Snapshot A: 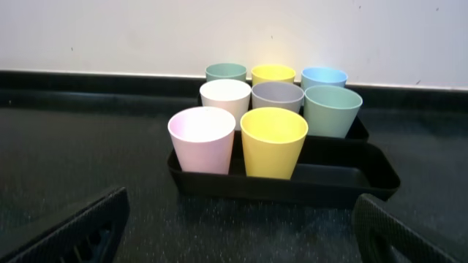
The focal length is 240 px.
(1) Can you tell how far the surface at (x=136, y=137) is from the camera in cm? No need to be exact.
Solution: Around 44 centimetres.
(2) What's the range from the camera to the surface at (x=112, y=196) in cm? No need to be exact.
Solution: Around 9 centimetres.
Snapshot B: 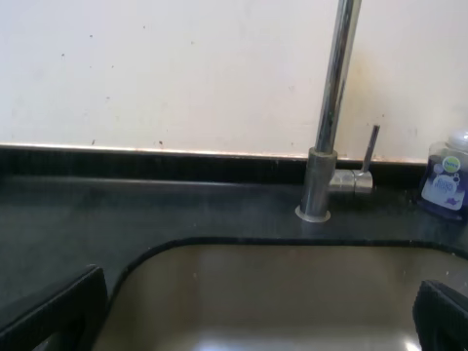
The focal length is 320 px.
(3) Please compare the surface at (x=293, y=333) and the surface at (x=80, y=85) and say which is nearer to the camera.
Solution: The surface at (x=293, y=333).
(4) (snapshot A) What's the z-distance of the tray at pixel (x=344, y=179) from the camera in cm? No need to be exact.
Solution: Around 34 centimetres.
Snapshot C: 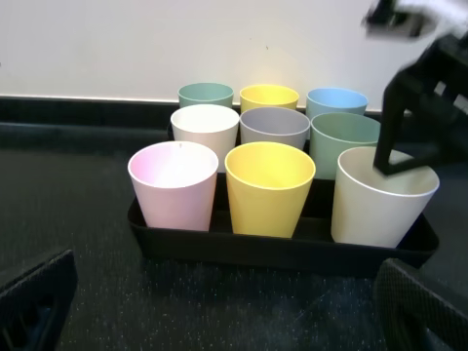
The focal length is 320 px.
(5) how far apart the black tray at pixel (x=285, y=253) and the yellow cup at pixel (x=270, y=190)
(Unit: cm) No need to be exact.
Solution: Around 6 centimetres.
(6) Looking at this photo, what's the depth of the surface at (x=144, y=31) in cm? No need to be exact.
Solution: Around 51 centimetres.
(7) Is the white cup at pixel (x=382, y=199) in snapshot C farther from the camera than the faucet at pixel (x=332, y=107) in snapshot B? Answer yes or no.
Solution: No.
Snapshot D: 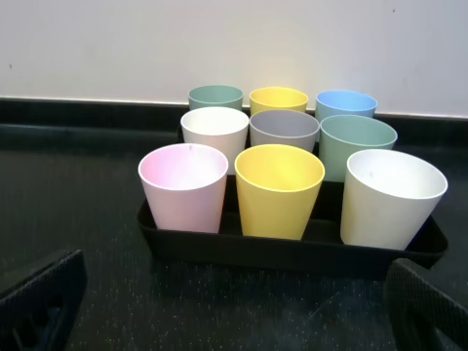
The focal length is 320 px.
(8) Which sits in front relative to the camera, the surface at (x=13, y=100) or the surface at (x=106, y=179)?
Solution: The surface at (x=106, y=179).
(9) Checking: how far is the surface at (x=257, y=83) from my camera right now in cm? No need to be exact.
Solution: Around 55 centimetres.
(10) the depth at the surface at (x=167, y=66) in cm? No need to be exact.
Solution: Around 55 centimetres.
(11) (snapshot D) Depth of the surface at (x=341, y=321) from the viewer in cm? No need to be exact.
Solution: Around 27 centimetres.
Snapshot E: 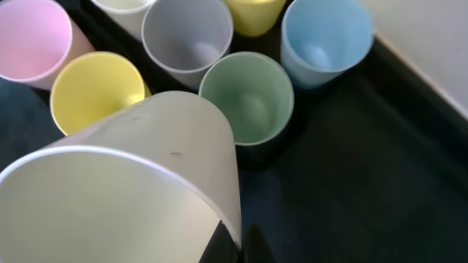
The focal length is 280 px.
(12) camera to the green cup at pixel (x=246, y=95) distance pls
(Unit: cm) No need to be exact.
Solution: Around 31 centimetres.
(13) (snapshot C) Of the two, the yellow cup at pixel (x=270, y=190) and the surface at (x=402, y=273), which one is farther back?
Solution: The yellow cup at pixel (x=270, y=190).
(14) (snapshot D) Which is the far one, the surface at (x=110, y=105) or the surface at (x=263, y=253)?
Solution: The surface at (x=110, y=105).
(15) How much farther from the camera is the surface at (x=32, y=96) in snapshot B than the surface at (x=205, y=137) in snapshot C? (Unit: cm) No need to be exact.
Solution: 8 centimetres.
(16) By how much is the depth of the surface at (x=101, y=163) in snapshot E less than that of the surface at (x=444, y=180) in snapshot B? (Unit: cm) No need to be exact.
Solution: 26 centimetres.
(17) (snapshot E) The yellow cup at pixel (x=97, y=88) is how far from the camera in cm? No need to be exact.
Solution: Around 26 centimetres.
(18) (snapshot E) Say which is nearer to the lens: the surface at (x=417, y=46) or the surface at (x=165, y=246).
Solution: The surface at (x=165, y=246).
